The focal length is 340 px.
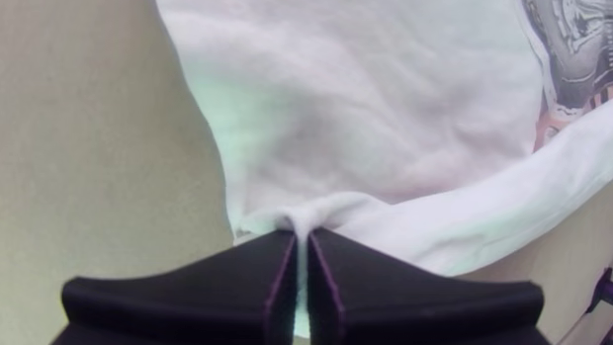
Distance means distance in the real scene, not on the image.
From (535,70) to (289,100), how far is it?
0.158 m

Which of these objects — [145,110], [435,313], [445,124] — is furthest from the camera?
[445,124]

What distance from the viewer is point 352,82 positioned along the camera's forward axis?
13.2 centimetres

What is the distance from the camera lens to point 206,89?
4.64 inches

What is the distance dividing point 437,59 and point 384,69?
0.102 ft

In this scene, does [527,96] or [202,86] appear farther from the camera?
[527,96]

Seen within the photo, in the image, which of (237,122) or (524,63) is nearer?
(237,122)

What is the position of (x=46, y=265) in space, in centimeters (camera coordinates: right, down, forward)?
(-11.1, 4.3, 11.2)

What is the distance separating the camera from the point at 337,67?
0.425 feet

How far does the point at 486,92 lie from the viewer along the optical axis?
157 millimetres

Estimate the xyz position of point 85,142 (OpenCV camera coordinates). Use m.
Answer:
(-0.083, -0.010, 0.108)

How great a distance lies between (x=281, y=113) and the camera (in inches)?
4.92

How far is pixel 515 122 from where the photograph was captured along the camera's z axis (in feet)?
0.545

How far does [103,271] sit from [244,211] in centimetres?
6.7

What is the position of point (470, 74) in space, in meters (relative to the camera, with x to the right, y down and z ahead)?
(0.083, -0.048, 0.152)

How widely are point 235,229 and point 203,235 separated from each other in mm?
13

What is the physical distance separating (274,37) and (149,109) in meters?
0.053

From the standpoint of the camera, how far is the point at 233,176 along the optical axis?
12.8cm

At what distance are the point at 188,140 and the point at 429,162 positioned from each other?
106 millimetres

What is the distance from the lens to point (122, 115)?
0.111 m

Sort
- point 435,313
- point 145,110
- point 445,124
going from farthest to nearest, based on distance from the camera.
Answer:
point 445,124 > point 145,110 > point 435,313

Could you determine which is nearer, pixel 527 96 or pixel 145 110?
pixel 145 110

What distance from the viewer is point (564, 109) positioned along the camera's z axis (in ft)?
0.601
